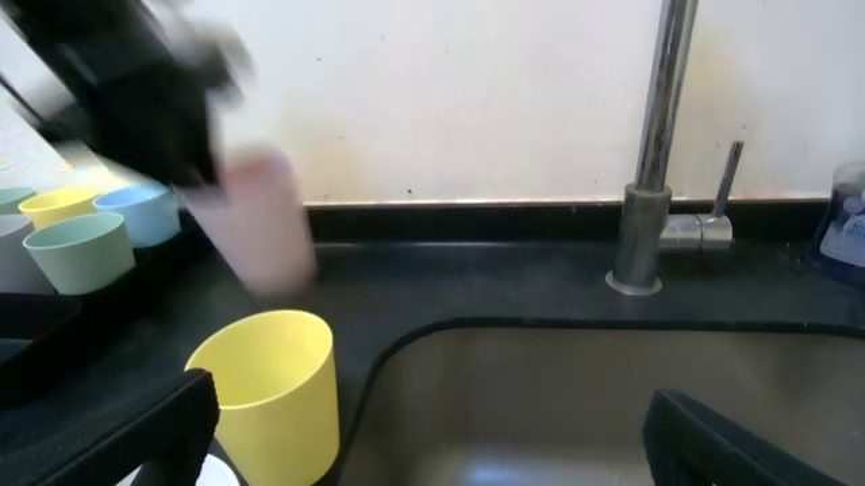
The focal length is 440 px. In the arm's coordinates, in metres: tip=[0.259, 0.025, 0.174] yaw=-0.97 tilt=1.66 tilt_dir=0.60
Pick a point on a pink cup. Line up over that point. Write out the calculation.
Pink cup: pixel (264, 231)
Spot straight below the gripper: below the image
Offset right in the image ~ -0.150 m
Offset up in the image ~ 0.215 m
Image right, in the arm's axes = (cos(yaw), sin(yaw)) = (cos(-0.97), sin(-0.97)) = (0.565, -0.825)
Image up, in the arm's axes = (-sin(yaw), cos(yaw)) = (0.825, 0.565)
Move = offset right * image right + offset up * image up = -0.150 * (0.565, -0.825) + 0.215 * (0.825, 0.565) = (0.093, 0.245) m
Target = tip + move = (0.259, 0.025) + (0.093, 0.245) = (0.352, 0.270) m
Distance to move = sqrt(0.093**2 + 0.245**2) = 0.262 m
Already lined up (within 0.02 m)? 0.262 >= 0.02, so no
